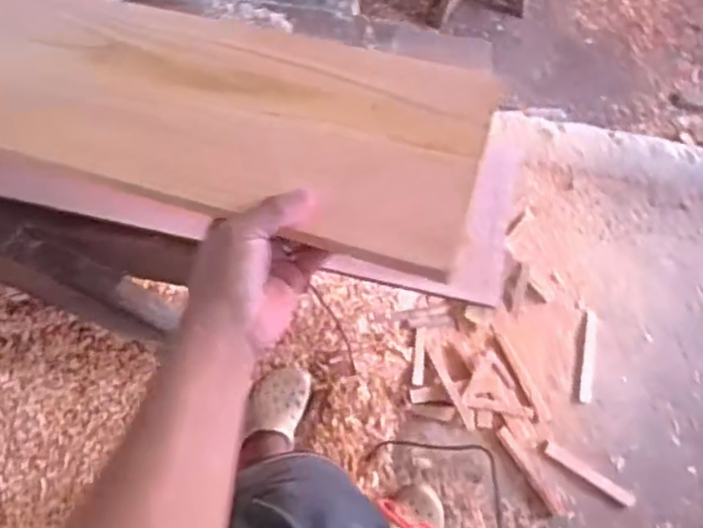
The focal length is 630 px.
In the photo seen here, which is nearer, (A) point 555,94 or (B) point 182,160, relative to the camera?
(B) point 182,160

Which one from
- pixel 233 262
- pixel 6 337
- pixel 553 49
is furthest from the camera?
pixel 553 49

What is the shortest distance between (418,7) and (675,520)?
1809 millimetres

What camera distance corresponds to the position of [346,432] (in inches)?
52.43

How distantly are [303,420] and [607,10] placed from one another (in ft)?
6.046

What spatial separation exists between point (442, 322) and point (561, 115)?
1115mm

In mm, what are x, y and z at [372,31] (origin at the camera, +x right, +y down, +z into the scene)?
(26, -297, 777)

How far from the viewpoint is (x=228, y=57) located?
0.549 m

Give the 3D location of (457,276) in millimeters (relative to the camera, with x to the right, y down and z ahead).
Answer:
(110, 11, 676)

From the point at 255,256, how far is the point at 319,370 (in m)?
0.918

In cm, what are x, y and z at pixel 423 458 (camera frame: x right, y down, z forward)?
(14.6, 40.2, 139.0)

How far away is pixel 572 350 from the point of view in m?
1.453

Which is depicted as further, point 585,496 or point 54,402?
point 585,496

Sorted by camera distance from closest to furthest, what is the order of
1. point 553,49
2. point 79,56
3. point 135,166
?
point 135,166 < point 79,56 < point 553,49

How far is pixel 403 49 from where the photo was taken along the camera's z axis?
0.764 m

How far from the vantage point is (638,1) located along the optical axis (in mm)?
2243

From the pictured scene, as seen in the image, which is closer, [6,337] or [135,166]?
[135,166]

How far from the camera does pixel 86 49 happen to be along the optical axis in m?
0.565

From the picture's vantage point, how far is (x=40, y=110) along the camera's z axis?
53.1 centimetres

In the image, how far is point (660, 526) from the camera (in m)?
1.411

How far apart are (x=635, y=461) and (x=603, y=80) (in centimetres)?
137.4

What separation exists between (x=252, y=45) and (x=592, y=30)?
2037mm

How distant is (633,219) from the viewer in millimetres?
1499
